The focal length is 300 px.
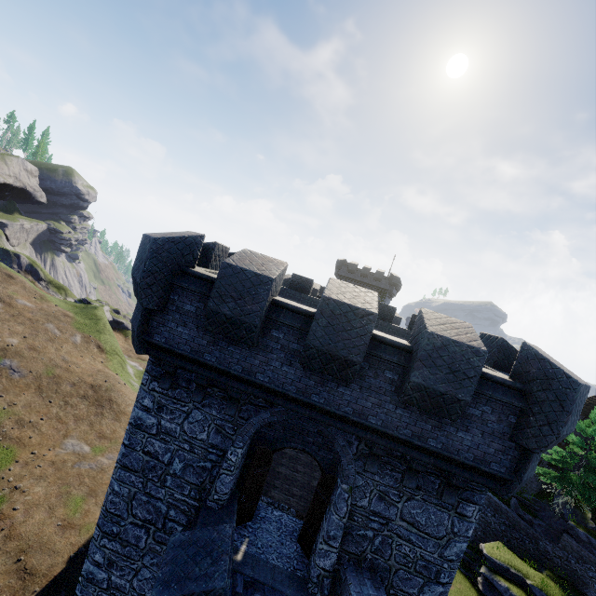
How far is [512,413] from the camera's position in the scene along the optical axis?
6.94m

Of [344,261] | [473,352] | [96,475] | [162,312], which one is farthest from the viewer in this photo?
[344,261]

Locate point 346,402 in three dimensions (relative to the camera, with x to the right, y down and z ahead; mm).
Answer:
(1215, 2604, 7406)

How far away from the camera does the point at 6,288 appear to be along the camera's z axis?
3472 cm

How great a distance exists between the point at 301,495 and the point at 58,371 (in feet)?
91.5

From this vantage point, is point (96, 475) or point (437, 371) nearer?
point (437, 371)

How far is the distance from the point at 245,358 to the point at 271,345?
76 cm

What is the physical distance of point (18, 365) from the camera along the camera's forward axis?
85.6 feet

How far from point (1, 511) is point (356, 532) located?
20699mm

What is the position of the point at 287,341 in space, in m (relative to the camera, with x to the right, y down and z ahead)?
(-0.27, 1.10, 7.57)

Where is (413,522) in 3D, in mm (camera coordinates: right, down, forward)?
(2977, 5822, 7715)

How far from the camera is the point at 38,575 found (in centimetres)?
1431

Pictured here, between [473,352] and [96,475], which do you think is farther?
[96,475]

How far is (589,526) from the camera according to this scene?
21297mm

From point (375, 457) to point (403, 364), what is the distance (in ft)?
8.67

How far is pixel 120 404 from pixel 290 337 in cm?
2808

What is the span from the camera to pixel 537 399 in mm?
6723

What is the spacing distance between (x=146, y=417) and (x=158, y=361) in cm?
167

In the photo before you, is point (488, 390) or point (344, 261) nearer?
point (488, 390)

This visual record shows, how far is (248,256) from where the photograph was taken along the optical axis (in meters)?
7.88

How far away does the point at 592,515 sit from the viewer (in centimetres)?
2298

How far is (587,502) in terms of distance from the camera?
2211cm

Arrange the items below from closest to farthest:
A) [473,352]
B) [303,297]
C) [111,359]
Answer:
[473,352], [303,297], [111,359]
